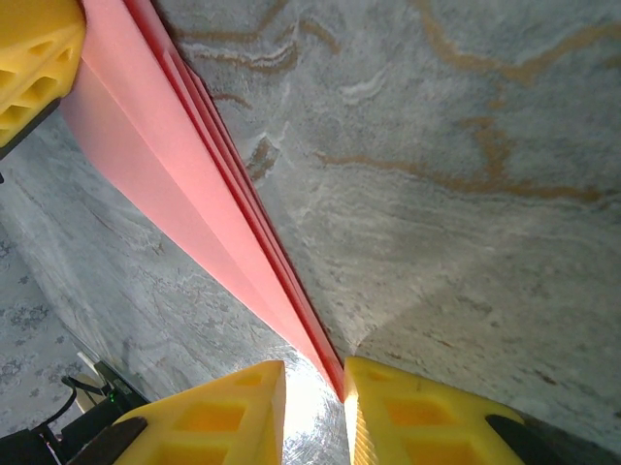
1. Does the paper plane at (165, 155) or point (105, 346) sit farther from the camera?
Point (105, 346).
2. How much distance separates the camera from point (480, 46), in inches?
1.7 in.
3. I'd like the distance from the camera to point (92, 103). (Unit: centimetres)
12.6 cm.
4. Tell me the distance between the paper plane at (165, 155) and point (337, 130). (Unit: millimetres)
63 mm.
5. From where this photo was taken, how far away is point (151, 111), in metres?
0.100 m.
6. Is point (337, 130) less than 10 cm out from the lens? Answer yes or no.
Yes.
